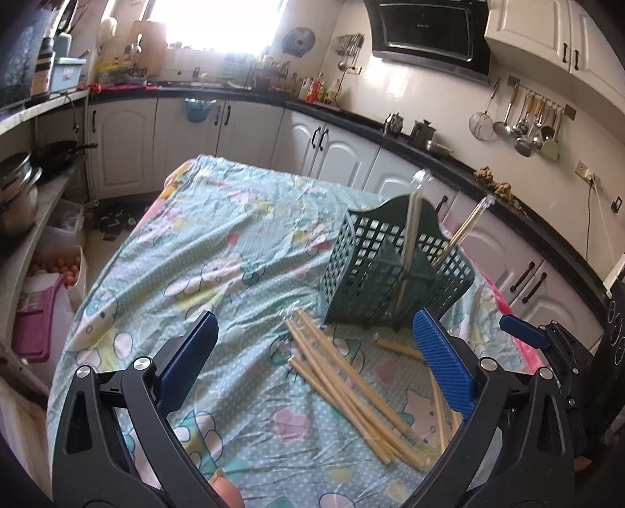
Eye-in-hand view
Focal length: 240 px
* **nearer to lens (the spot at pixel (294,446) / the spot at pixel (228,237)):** The spot at pixel (294,446)
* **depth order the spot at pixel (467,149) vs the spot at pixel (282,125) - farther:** The spot at pixel (282,125)
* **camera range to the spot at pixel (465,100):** 97.2 cm
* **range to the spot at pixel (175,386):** 6.5 cm
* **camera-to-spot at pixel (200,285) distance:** 27.1 cm
